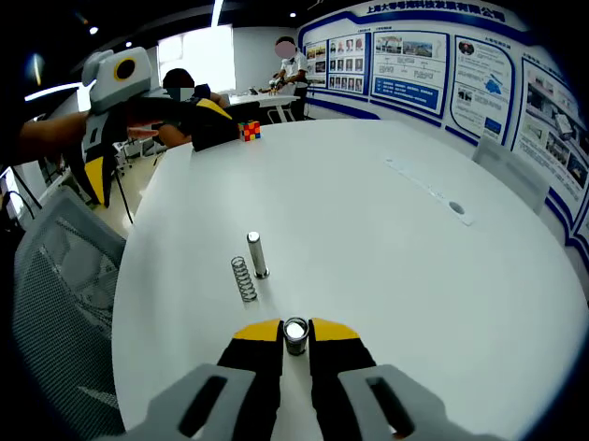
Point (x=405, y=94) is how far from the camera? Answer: 1.76 metres.
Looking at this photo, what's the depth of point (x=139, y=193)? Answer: 1.99 metres.
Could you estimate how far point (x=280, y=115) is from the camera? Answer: 1.99 metres.
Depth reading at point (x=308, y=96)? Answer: 3.82 metres.
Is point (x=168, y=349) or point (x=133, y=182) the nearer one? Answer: Point (x=168, y=349).
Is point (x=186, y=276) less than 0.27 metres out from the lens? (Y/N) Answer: Y.
